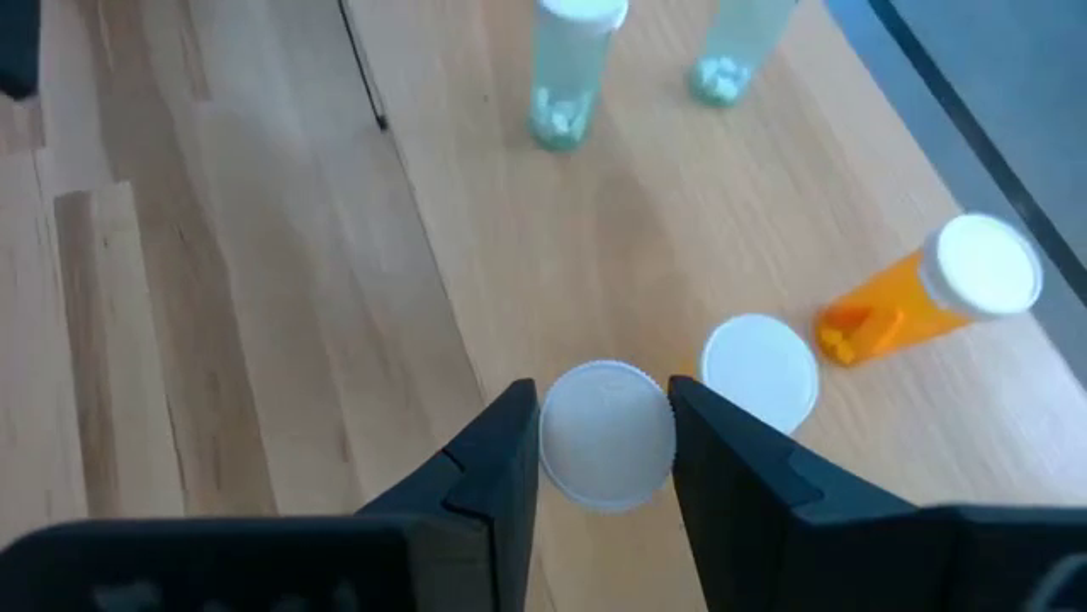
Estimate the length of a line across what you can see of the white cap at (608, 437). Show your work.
Physical span ~ 2.6 cm
Edges: (608, 361), (608, 512)
Span in pixels = 512 - 361 = 151 px
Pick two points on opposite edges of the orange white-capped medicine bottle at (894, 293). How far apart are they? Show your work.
Physical span ~ 6.5 cm
Edges: (818, 317), (1034, 250)
Span in pixels = sqrt((1034 - 818)**2 + (317 - 250)**2) = 226 px
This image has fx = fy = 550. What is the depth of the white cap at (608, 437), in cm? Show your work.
Distance = focal length * physical span / span in pixels = 550 * 2.6 / 151 = 9.5 cm
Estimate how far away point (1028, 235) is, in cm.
142.7
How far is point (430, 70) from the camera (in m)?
0.211
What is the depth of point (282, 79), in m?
0.380
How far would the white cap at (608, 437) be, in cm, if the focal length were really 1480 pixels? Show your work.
Distance = focal length * physical span / span in pixels = 1480 * 2.6 / 151 = 25.5 cm
